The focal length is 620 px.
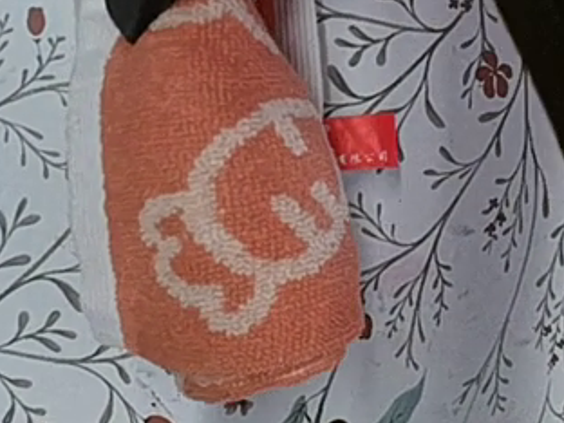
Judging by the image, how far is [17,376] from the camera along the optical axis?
0.169m

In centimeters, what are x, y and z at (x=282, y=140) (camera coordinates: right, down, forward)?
(0.0, -1.4, 12.3)

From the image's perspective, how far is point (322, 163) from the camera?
131 millimetres

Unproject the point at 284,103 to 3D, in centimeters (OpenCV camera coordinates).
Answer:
(0.1, -2.2, 12.6)

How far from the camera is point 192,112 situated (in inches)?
4.65

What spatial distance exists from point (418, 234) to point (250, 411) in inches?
3.00

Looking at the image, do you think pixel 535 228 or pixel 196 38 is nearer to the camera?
pixel 196 38

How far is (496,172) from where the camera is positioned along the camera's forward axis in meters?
0.200

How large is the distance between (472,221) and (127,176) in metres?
0.122

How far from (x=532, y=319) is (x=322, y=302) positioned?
0.399ft

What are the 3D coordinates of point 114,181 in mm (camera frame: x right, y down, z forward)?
(-35, -6, 125)

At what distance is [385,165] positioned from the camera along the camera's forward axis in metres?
0.169

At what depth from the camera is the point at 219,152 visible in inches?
4.62

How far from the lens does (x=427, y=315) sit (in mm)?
199

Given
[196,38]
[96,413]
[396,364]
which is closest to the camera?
[196,38]

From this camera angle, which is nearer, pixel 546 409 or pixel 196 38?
pixel 196 38

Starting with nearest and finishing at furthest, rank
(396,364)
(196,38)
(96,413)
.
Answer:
(196,38) < (96,413) < (396,364)

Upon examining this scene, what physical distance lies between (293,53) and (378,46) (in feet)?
0.103

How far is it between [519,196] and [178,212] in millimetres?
133

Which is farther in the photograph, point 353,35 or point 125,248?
point 353,35

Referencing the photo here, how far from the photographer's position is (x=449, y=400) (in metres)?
0.205

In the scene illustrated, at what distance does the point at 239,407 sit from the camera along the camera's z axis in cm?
18.7

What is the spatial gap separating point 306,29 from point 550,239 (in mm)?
115
